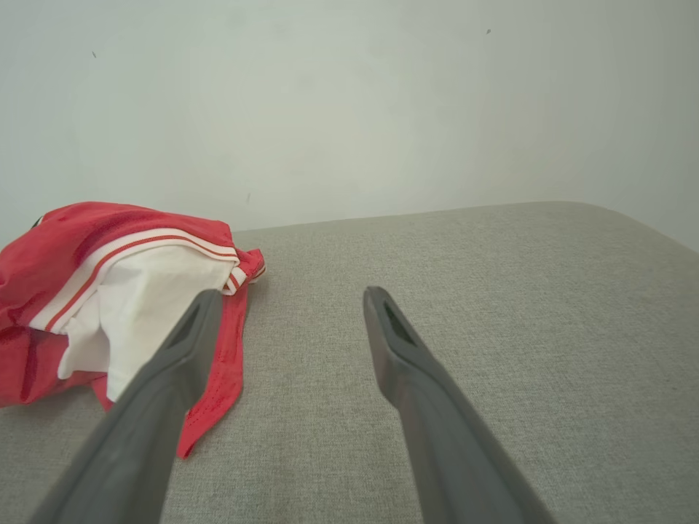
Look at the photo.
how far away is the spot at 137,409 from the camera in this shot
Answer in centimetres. 6.1 centimetres
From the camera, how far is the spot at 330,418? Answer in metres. 0.197 metres
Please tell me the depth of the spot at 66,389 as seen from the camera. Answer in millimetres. 214 millimetres
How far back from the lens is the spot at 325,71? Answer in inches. 21.1 inches
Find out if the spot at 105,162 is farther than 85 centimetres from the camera no
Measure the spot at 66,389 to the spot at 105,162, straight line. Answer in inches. 18.8 inches
